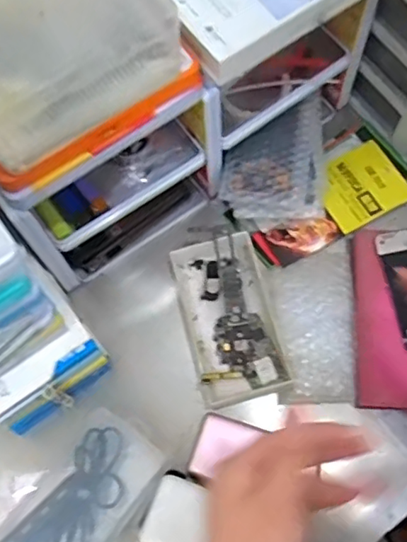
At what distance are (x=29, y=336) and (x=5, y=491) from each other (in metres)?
0.20

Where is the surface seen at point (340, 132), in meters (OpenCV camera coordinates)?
(0.175, -0.174, 0.722)

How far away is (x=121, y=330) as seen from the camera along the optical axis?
819 mm

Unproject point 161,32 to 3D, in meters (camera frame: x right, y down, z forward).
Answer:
(-0.032, -0.185, 0.461)

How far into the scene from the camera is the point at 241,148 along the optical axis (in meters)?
0.64

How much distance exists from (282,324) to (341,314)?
0.219 feet

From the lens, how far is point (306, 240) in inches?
25.74

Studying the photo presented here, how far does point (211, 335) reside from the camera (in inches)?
24.45

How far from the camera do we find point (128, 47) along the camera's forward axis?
45.3cm

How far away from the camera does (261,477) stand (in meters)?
0.30

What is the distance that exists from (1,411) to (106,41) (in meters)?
0.32

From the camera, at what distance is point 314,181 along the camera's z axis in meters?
0.63

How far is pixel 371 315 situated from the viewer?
1.999 ft

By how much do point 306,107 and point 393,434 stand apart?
37.8 centimetres

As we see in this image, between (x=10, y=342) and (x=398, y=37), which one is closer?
(x=10, y=342)

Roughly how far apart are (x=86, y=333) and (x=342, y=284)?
0.955 ft

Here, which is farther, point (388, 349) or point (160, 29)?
point (388, 349)

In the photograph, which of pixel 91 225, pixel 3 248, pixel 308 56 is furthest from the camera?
pixel 308 56

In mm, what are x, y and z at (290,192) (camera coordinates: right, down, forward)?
(95, -84, 616)

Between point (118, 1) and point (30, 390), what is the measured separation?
1.094ft

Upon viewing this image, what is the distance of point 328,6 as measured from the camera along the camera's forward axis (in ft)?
1.66

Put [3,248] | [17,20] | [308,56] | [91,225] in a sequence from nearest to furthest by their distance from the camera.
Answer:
[3,248]
[17,20]
[91,225]
[308,56]

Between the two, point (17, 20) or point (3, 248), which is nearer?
point (3, 248)
